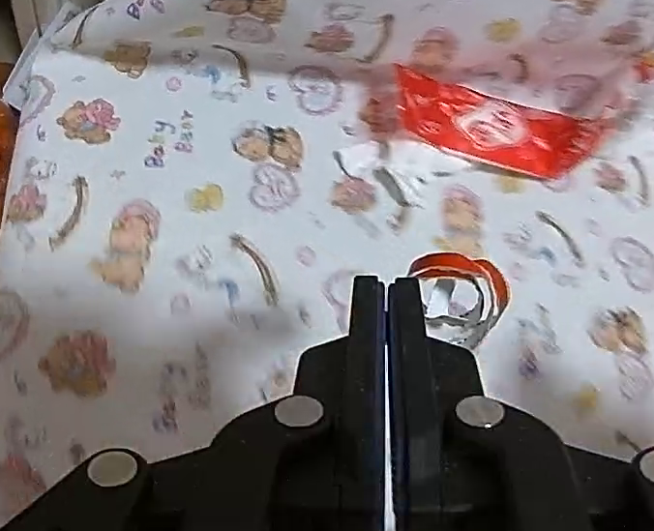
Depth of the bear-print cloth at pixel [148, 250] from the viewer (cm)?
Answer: 26.9 centimetres
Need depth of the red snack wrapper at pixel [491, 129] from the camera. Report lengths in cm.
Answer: 31.9 centimetres
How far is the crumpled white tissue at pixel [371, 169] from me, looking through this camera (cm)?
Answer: 31.3 centimetres
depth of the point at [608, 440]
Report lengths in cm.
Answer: 26.2 centimetres
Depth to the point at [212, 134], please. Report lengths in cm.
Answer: 30.4 centimetres
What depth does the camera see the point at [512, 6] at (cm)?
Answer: 27.4 centimetres
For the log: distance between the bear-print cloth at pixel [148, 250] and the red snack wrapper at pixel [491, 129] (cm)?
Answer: 19.6 centimetres
